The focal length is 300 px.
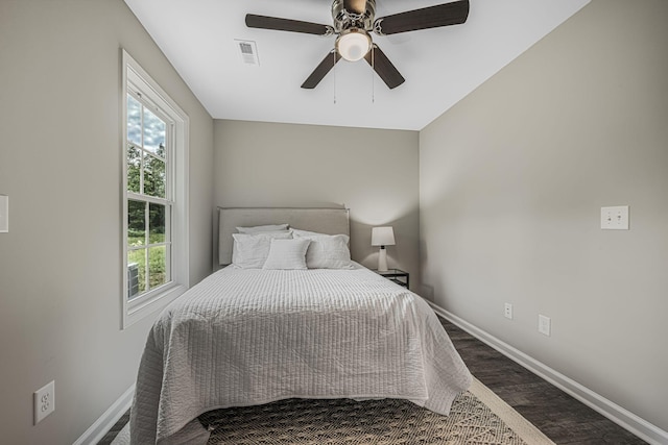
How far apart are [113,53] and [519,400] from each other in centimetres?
312

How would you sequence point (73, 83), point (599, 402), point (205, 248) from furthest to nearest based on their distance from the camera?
point (205, 248), point (599, 402), point (73, 83)

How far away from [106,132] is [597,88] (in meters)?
2.79

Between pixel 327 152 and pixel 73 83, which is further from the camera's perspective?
pixel 327 152

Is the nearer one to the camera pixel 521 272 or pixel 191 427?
pixel 191 427

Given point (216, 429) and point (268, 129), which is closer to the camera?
point (216, 429)

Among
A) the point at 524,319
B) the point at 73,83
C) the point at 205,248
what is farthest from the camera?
the point at 205,248

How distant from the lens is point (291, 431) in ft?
5.19

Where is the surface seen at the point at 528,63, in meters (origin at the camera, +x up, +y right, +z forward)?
(1.19, 1.45, 2.27)

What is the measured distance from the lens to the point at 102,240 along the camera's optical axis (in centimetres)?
164

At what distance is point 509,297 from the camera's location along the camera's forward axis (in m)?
2.48

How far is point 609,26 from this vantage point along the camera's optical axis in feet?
5.62

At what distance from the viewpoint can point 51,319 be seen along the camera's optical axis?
1284 millimetres

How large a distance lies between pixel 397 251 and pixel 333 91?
2.18 meters

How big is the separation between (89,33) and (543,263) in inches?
119

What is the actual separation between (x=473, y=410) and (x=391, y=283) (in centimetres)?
83

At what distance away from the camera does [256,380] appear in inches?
58.3

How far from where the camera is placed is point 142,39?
2.04 metres

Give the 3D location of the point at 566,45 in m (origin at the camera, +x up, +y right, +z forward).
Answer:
(1.15, 1.50, 1.97)

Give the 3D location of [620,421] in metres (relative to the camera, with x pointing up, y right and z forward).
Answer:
(-1.06, 1.52, 1.62)

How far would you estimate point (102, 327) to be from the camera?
1.63m

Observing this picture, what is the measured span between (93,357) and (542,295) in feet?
9.11

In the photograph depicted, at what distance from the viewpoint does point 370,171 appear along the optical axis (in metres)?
4.04
